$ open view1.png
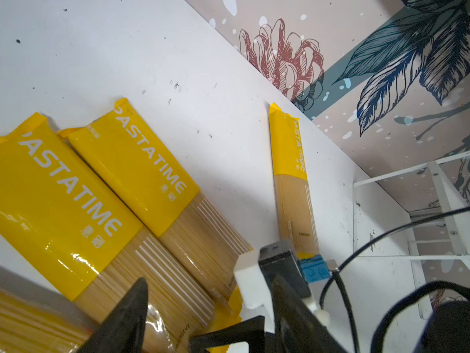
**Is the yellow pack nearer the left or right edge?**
left

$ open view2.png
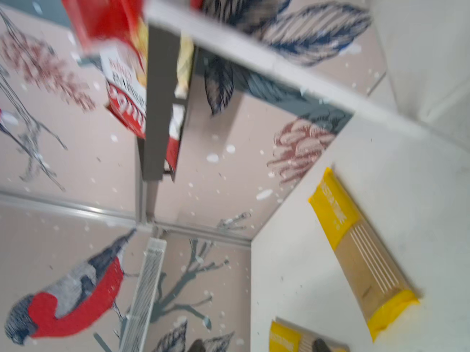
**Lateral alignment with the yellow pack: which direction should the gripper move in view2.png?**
right

